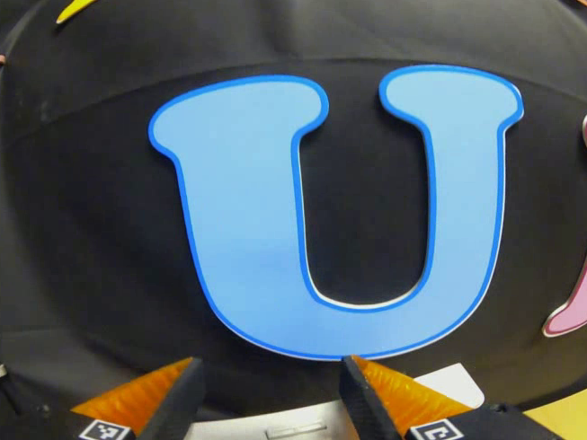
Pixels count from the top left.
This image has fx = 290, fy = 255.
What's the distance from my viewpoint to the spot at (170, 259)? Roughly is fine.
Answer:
29 cm
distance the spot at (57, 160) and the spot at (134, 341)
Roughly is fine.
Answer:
32 cm
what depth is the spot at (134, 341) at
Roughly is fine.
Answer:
34 cm
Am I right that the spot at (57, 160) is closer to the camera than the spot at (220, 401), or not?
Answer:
yep
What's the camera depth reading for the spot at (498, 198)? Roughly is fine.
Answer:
21 cm
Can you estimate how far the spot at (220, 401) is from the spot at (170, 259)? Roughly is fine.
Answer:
29 cm
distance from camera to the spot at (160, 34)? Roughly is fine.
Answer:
23 cm
